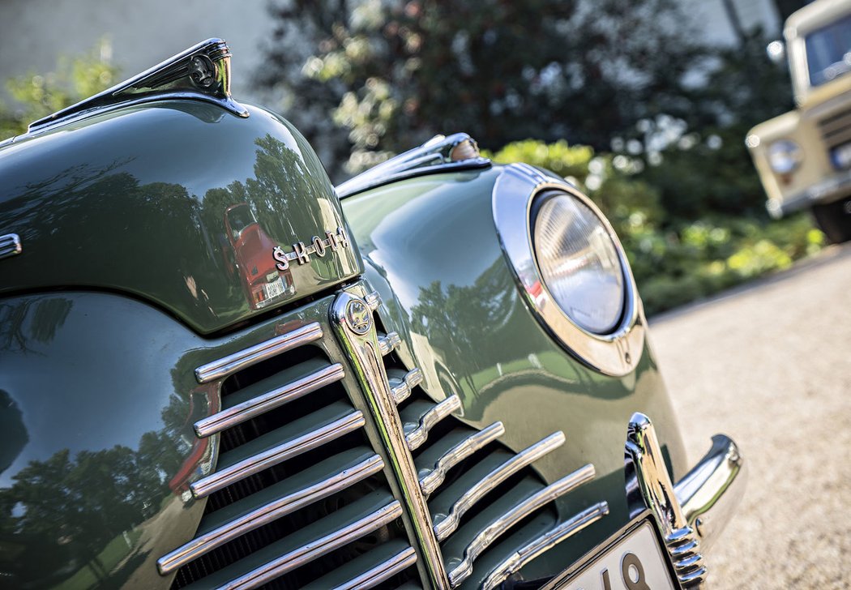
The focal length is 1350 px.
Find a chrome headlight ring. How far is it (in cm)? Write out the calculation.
Position in the image: (534, 286)
Edges: (500, 173), (626, 373)
Apparent span = sqrt((626 - 500)**2 + (373 - 173)**2) = 236 px
Real span ~ 26.6 cm
Distance = focal length * real span / apparent span = 1350 * 26.6 / 236 = 152.2 cm
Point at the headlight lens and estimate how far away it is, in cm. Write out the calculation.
Position in the image: (579, 263)
Edges: (551, 197), (606, 333)
Apparent span = sqrt((606 - 551)**2 + (333 - 197)**2) = 147 px
Real span ~ 16.9 cm
Distance = focal length * real span / apparent span = 1350 * 16.9 / 147 = 155.2 cm
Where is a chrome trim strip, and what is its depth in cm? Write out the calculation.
Position in the image: (390, 431)
Edges: (344, 292), (443, 589)
Apparent span = sqrt((443 - 344)**2 + (589 - 292)**2) = 313 px
Real span ~ 29.8 cm
Distance = focal length * real span / apparent span = 1350 * 29.8 / 313 = 128.5 cm
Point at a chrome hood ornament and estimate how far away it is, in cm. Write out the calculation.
Position in the image: (165, 83)
Edges: (31, 123), (230, 67)
Apparent span = sqrt((230 - 31)**2 + (123 - 67)**2) = 207 px
Real span ~ 21.2 cm
Distance = focal length * real span / apparent span = 1350 * 21.2 / 207 = 138.3 cm
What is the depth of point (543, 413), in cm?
145.0
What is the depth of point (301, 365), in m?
1.26
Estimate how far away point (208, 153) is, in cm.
129.5
